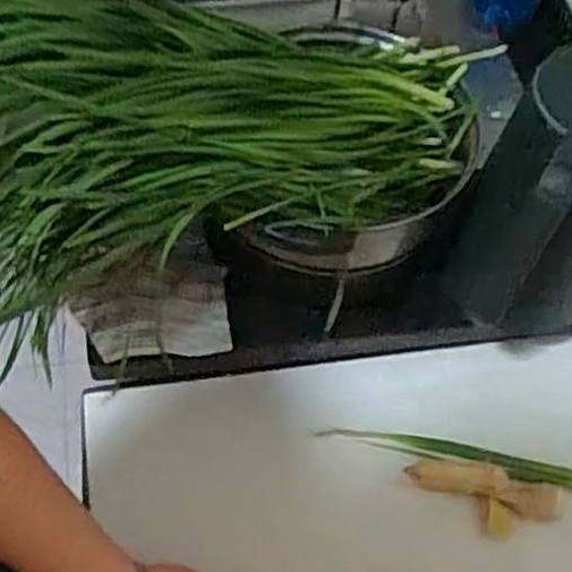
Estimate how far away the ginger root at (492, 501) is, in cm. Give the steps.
Edge pixels: (405, 469), (557, 519)
Physical size: about 14.6 cm
Size in the image = sqrt((557 - 405)^2 + (519 - 469)^2) = 160 px
Focal length: about 780 px
Distance from the camera = focal length * physical size / size in the image = 780 * 14.6 / 160 = 71.2 cm
